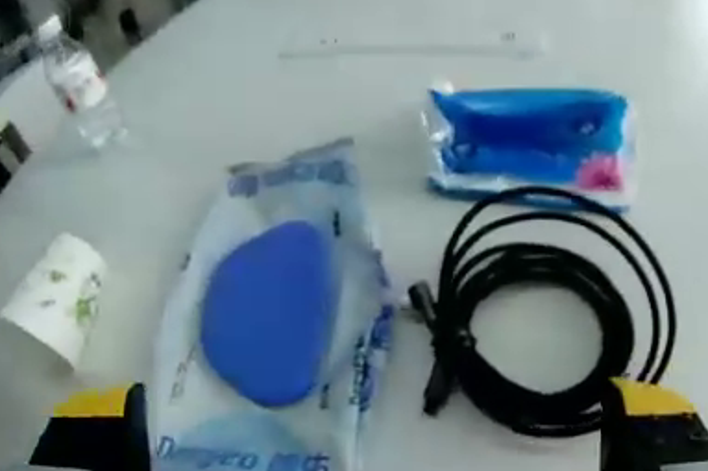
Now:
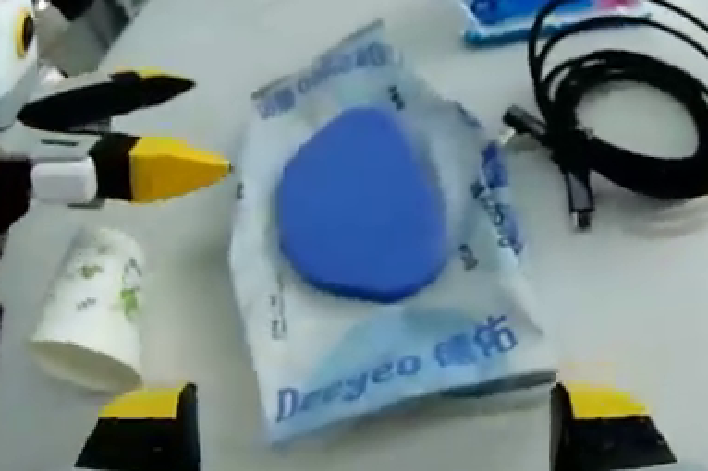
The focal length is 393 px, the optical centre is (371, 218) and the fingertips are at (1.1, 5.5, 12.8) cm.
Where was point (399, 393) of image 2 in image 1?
out of view
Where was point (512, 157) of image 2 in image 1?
[403, 324]
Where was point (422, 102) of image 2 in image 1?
[354, 238]
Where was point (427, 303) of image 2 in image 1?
[282, 419]
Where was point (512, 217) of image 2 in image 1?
[374, 380]
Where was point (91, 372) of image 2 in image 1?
[40, 356]
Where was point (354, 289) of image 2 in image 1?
[235, 385]
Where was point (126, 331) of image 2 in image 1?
[74, 333]
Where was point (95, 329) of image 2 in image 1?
[49, 326]
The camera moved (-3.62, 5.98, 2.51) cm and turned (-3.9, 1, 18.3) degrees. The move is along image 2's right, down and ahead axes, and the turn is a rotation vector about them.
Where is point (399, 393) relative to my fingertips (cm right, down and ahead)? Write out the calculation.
Same point in image 1: out of view, so can't triangulate
Estimated depth: about 11.1 cm
Right of the camera: about 0.8 cm
Down from the camera: about 5.3 cm
From the fingertips = (right, down, depth) - fingertips = (0.8, 5.3, 11.1) - (1.1, 5.5, 12.8) = (-0.3, -0.2, -1.7) cm
Between the fingers? yes
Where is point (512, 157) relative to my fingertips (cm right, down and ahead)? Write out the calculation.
Same point in image 1: (403, 324)
Lens distortion: small
With the camera's turn undone = (403, 324) rotated by (3.9, -1, -18.3) degrees = (423, 282)
Shift in y = 282 - 157 = 125 px
Pixels from centre = 282 - 218 = 64 px
Depth = (focal length * move down - pixels from centre * move ahead) / shift = (393 * 5.98 - 64 * 2.51) / 125 = (2350.14 - 160.64) / 125 = 2189.5 / 125 = 17.5 cm
Right of the camera: about 6.6 cm
Down from the camera: about -2.9 cm
From the fingertips = (right, down, depth) - fingertips = (6.6, -2.9, 17.5) - (1.1, 5.5, 12.8) = (5.5, -8.4, 4.7) cm
Between the fingers? no
